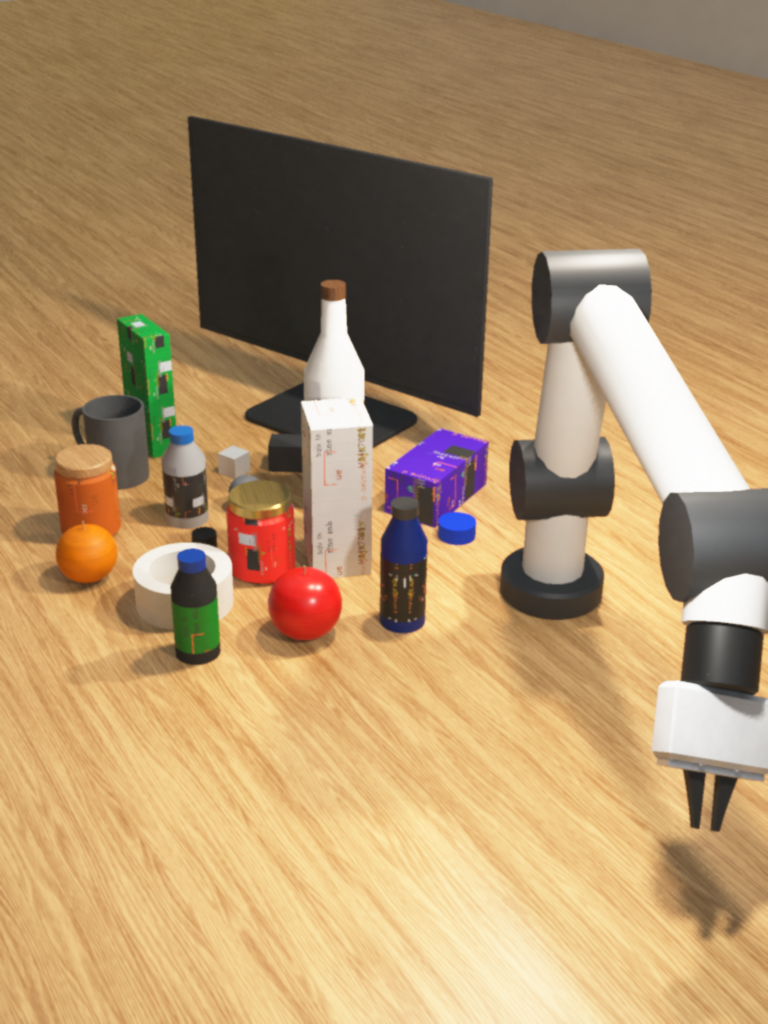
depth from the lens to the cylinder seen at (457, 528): 1.64 m.
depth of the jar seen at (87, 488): 1.60 m.
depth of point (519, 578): 1.52 m.
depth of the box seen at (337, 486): 1.52 m.
